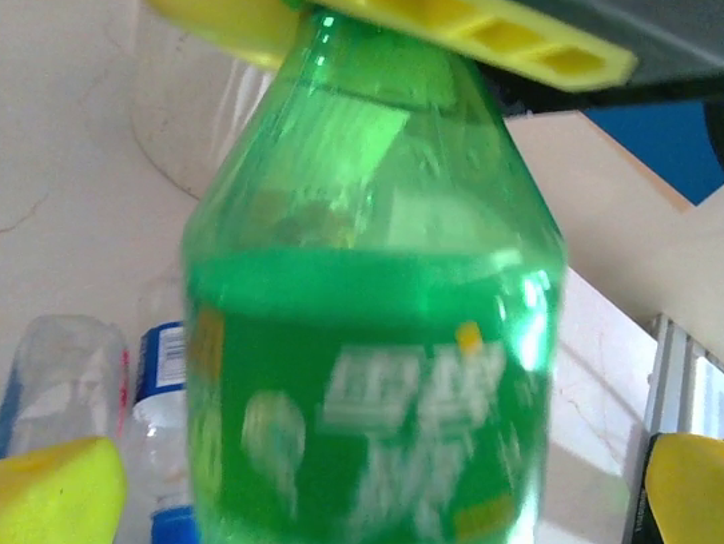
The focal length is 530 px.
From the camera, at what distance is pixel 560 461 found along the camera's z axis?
0.425 meters

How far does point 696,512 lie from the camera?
80 mm

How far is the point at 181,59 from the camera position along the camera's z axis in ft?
1.164

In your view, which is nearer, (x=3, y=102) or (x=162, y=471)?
(x=162, y=471)

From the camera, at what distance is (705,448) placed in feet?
0.266

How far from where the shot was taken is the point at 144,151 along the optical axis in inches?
17.02

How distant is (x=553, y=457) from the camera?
1.393 feet

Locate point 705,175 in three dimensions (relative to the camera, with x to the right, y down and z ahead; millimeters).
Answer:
(379, -106, 562)

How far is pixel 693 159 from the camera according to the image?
0.561 m

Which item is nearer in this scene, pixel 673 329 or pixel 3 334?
pixel 3 334

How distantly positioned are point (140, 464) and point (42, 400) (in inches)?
2.16

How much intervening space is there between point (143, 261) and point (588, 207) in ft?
1.699

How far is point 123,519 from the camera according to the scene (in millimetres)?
268

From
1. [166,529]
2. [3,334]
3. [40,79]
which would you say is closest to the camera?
[166,529]

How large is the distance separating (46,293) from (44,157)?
4.79 inches

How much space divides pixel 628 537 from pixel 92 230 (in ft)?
1.529

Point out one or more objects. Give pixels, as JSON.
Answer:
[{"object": "green plastic bottle", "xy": [368, 349]}]

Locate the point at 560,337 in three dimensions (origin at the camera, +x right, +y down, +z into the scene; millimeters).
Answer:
(202, 66, 528)
